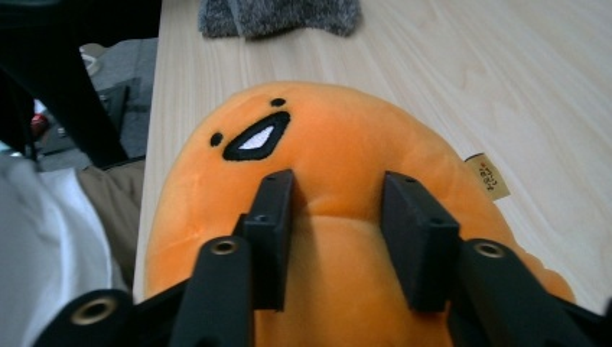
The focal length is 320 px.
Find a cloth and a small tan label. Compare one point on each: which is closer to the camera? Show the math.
Cloth: at (248, 18), depth ≈ 26.9 cm
Small tan label: at (478, 162), depth ≈ 18.6 cm
Comparison: 18.6 < 26.9
Closer: small tan label
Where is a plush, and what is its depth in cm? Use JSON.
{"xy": [322, 130], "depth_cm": 11.2}
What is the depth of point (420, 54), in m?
0.252
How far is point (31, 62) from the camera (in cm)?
35.3
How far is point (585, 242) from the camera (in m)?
0.158
